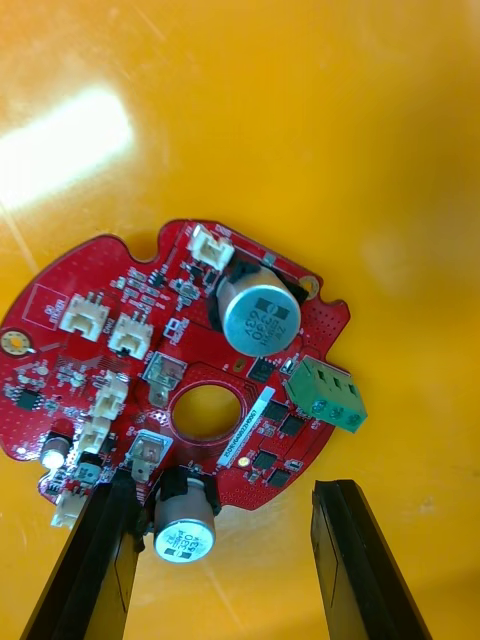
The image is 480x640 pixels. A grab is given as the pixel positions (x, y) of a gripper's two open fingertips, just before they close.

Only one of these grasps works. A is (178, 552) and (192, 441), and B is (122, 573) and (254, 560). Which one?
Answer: A

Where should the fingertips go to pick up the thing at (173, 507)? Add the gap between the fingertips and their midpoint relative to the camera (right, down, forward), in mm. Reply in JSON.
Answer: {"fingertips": [[112, 510], [257, 494]], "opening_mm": 41, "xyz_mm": [-12, 55, 111]}

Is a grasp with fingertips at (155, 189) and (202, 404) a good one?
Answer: No

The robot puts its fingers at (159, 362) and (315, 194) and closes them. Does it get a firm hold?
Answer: Yes

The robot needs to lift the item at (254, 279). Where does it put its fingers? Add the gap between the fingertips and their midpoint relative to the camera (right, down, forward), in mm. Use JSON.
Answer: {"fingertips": [[160, 374], [344, 206]], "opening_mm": 56, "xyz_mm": [4, -3, 89]}

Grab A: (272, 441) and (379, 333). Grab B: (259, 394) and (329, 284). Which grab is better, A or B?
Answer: A

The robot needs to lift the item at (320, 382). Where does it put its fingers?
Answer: [[296, 435], [355, 334]]

